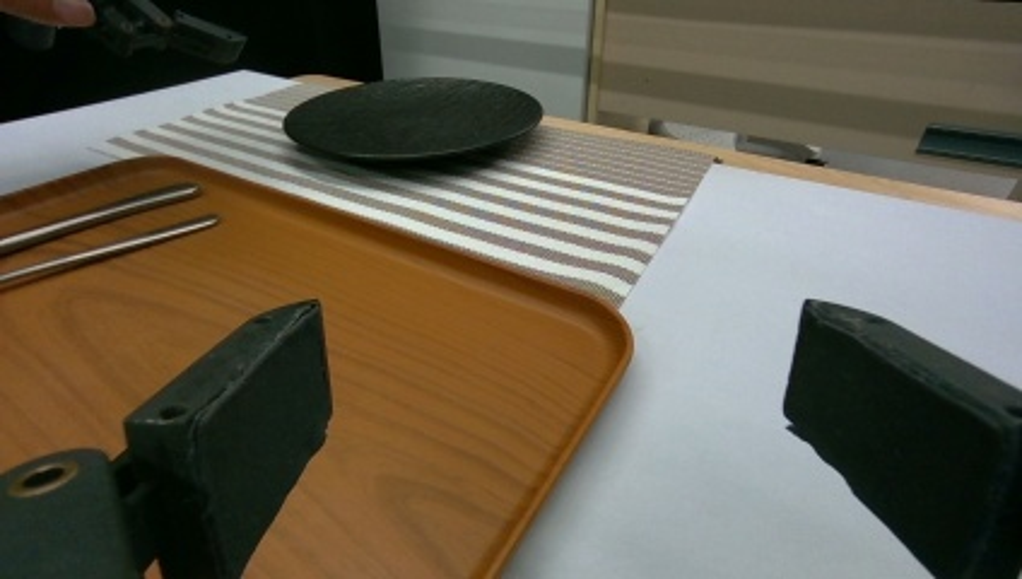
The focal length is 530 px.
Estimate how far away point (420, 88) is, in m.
0.503
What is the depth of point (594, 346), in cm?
22.4
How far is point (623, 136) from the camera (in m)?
0.491
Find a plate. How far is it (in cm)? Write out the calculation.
Pixel: (418, 119)
Edge pixels: (283, 130), (540, 110)
Apparent size = √((540 − 283)² + (130 − 110)²) = 258 px
Actual size ≈ 20.4 cm
Depth = focal length × actual size / apparent size = 530 × 20.4 / 258 = 41.9 cm
